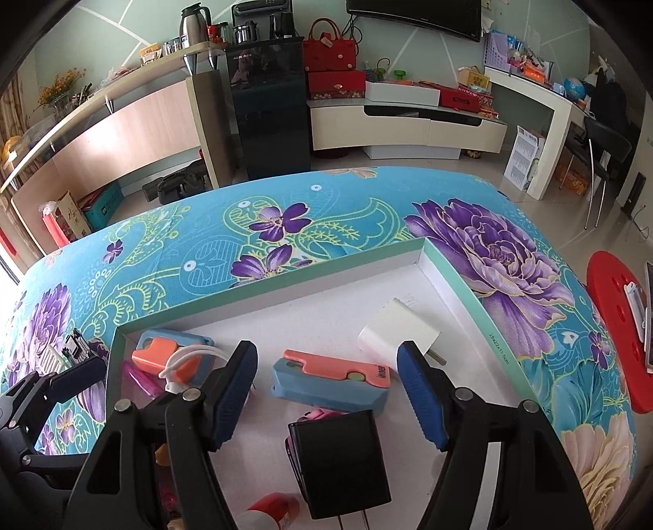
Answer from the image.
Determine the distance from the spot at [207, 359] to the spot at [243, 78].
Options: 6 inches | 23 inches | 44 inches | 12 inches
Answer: 44 inches
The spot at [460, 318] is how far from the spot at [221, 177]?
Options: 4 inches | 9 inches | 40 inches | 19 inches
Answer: 40 inches
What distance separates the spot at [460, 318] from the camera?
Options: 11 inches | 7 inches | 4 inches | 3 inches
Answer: 7 inches
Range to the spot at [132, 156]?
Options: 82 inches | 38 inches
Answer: 38 inches
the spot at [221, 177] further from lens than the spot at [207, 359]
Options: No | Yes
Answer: Yes
